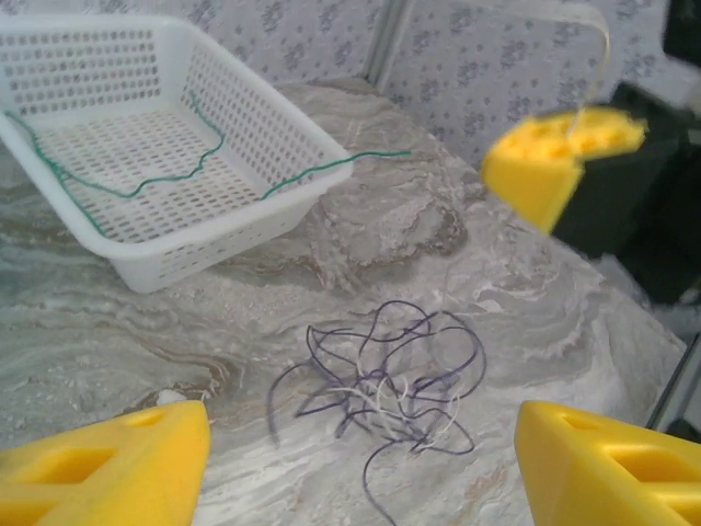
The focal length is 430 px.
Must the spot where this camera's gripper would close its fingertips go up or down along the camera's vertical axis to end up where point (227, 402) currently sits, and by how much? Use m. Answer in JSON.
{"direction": "down", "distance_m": 0.078}

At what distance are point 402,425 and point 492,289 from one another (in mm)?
231

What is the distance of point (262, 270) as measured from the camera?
1.479 feet

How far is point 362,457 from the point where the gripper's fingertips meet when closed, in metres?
0.287

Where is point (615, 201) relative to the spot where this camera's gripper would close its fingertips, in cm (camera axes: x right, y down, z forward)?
(10.7, -6.1, 8.5)

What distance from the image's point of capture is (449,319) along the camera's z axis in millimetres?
483

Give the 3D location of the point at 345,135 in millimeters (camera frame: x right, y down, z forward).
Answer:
(-16, -202, 677)

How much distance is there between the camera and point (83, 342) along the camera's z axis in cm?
34.7

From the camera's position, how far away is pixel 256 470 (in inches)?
12.68

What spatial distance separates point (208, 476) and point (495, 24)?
74.2 cm

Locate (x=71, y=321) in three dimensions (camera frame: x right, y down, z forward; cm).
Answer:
(-23.7, 4.8, 35.5)

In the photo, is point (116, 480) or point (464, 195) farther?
point (464, 195)

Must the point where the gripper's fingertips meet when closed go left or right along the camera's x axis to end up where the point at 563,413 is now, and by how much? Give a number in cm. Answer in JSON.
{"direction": "right", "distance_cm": 3.9}

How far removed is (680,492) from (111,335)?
39.0 cm

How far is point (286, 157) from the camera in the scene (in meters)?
0.493

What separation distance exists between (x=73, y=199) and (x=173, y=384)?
21.9cm

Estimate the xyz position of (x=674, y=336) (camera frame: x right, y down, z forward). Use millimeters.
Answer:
(438, 101, 584)

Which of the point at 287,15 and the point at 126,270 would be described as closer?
the point at 126,270

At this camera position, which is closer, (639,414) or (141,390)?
(141,390)

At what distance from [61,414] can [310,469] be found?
0.187 meters

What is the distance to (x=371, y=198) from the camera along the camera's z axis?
58.9cm

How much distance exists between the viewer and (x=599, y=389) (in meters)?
0.480

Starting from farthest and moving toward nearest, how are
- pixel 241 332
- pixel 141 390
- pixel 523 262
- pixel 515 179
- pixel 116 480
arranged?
pixel 523 262 > pixel 241 332 > pixel 141 390 > pixel 515 179 > pixel 116 480

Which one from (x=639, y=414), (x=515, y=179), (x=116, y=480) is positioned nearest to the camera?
(x=116, y=480)

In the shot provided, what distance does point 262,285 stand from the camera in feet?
1.439

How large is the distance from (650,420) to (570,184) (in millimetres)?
435

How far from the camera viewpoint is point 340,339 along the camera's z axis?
42.3 centimetres
